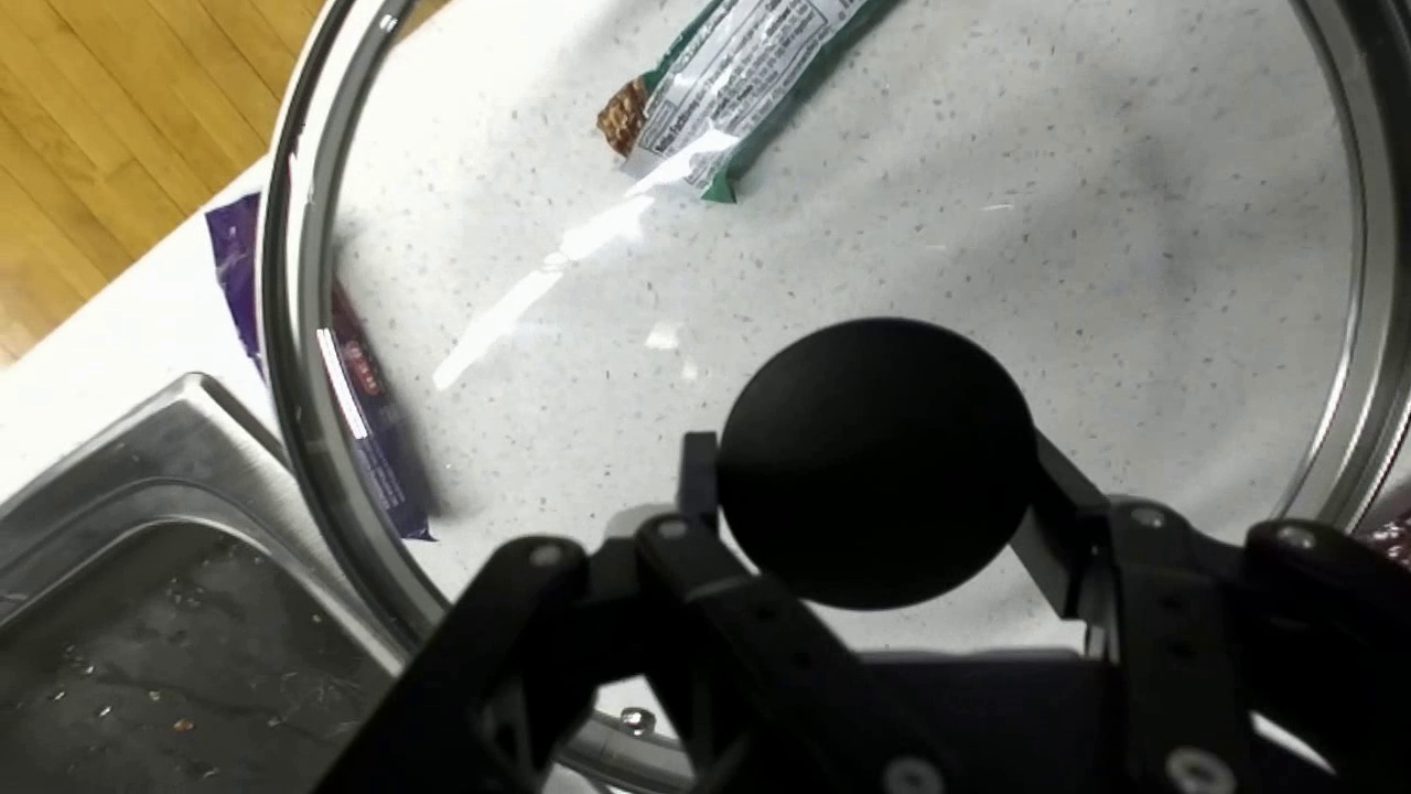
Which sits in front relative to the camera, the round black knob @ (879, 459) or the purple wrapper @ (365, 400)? round black knob
